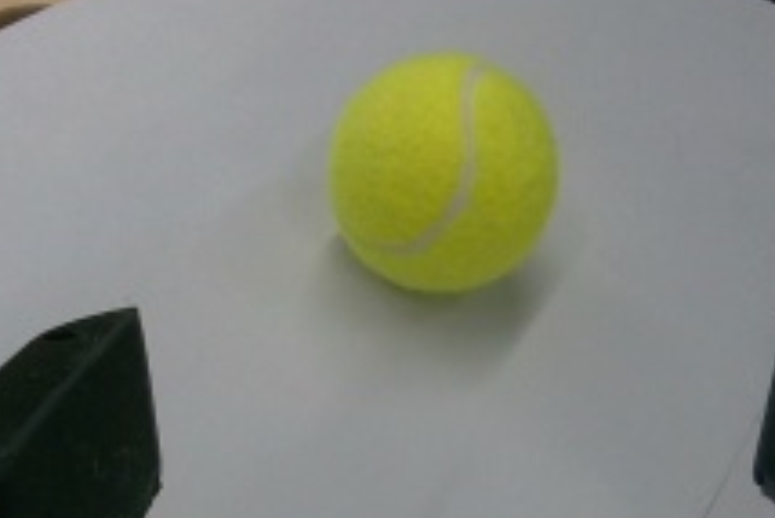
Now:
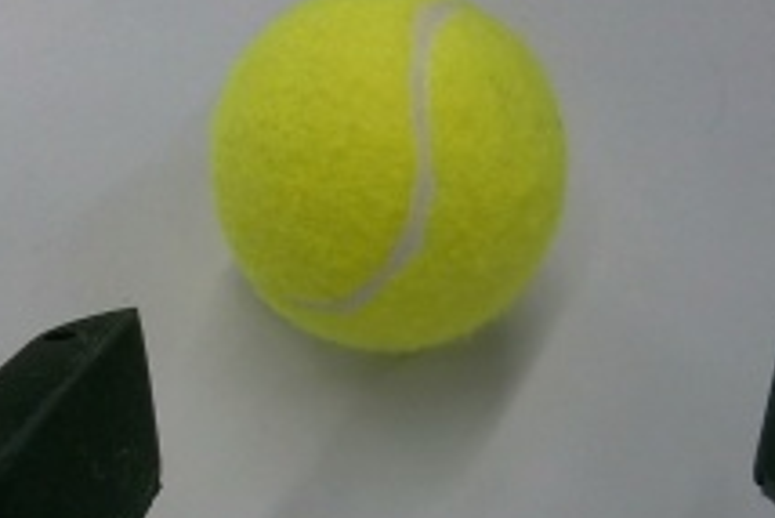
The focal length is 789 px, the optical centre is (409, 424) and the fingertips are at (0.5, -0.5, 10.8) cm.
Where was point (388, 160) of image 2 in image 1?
[447, 151]
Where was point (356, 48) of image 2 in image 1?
[429, 88]
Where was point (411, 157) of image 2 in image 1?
[461, 150]
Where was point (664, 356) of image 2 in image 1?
[635, 316]
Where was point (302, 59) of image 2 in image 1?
[395, 94]
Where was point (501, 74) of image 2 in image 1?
[516, 106]
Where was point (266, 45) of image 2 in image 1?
[371, 87]
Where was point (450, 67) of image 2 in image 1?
[485, 100]
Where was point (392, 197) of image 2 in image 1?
[449, 173]
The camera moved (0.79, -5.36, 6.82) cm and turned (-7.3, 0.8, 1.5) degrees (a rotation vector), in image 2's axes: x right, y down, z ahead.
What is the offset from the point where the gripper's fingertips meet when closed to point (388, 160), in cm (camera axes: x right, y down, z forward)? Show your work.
In image 1: (447, 151)
Lens distortion: small
With the camera's turn undone = (447, 151) rotated by (7.3, -0.8, -1.5) degrees = (429, 32)
Disparity in y = 32 - 160 = -128 px
Pixels from centre = 32 - 424 = -392 px
Depth = (focal length · move down - pixels from centre · move ahead) / disparity = (789 · (-5.36) - (-392) · 6.82) / (-128) = (-4229.04 - (-2673.44)) / (-128) = -1555.6 / (-128) = 12.2 cm
Right of the camera = (x - centre x) · depth / focal length = (388 - 409) · 12.2 / 789 = -0.3 cm
Down from the camera = (y - centre y) · depth / focal length = (160 - 424) · 12.2 / 789 = -4.1 cm
Offset = (right, down, depth) - fingertips = (-0.3, -4.1, 12.2) - (0.5, -0.5, 10.8) = (-0.8, -3.6, 1.4) cm
Would closing now pinch that exact spot? no
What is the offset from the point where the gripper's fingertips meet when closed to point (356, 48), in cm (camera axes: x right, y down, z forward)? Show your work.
In image 1: (429, 88)
Lens distortion: small
With the camera's turn undone = (429, 88) rotated by (7.3, -0.8, -1.5) degrees = (408, -39)
Disparity in y = -39 - 48 = -87 px
Pixels from centre = -39 - 424 = -463 px
Depth = (focal length · move down - pixels from centre · move ahead) / disparity = (789 · (-5.36) - (-463) · 6.82) / (-87) = (-4229.04 - (-3157.66)) / (-87) = -1071.38 / (-87) = 12.3 cm
Right of the camera = (x - centre x) · depth / focal length = (356 - 409) · 12.3 / 789 = -0.8 cm
Down from the camera = (y - centre y) · depth / focal length = (48 - 424) · 12.3 / 789 = -5.9 cm
Offset = (right, down, depth) - fingertips = (-0.8, -5.9, 12.3) - (0.5, -0.5, 10.8) = (-1.3, -5.4, 1.5) cm
Would closing now pinch that exact spot? no
